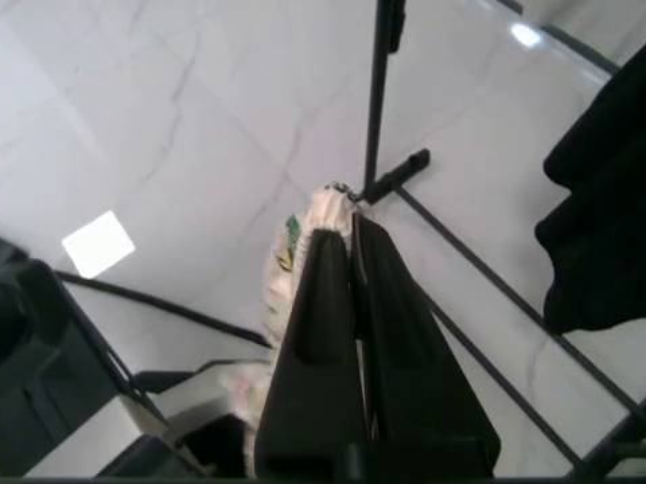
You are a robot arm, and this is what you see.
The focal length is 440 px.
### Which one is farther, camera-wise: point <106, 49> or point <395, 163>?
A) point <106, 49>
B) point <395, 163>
A) point <106, 49>

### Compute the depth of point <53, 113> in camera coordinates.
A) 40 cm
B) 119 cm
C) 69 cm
B) 119 cm

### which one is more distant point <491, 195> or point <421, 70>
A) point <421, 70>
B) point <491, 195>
A) point <421, 70>

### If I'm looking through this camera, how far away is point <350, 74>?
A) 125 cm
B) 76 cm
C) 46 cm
A) 125 cm

